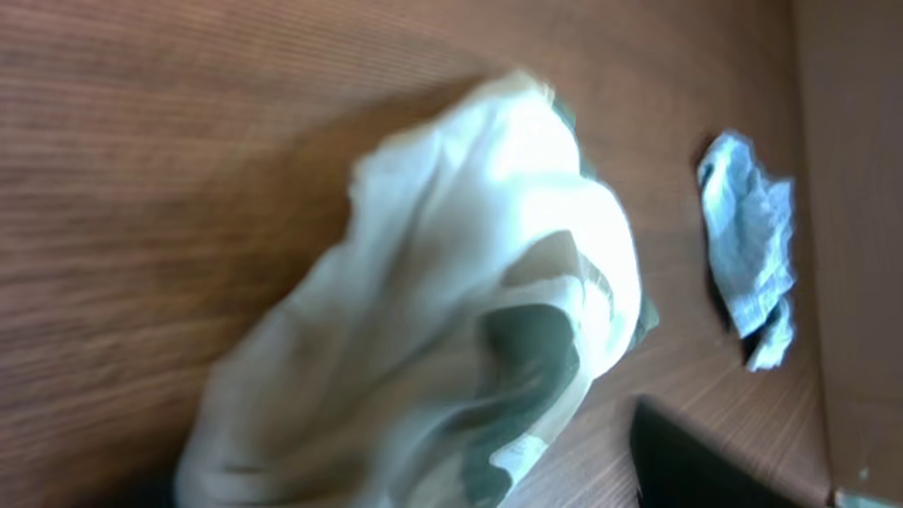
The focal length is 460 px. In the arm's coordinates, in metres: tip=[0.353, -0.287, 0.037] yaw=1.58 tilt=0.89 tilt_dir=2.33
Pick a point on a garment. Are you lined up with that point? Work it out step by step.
Garment: at (452, 311)
Spot straight below the gripper: (377, 396)
Offset right in the picture ≈ 0.018 m
Offset up in the picture ≈ 0.021 m
Picture right, in the arm's axes = (cos(yaw), sin(yaw)) = (cos(1.58), sin(1.58)) = (-0.009, 1.000)
Picture up, in the arm's axes = (-sin(yaw), cos(yaw)) = (-1.000, -0.009)
Move = offset right × picture right + offset up × picture up = 0.018 × (-0.009, 1.000) + 0.021 × (-1.000, -0.009) = (-0.021, 0.018) m
New position = tip + move = (0.353, -0.287) + (-0.021, 0.018) = (0.332, -0.269) m
Length of the move = √((-0.021)² + 0.018²) = 0.028 m
Lined up (within 0.02 m)? 0.028 ≥ 0.02, so no
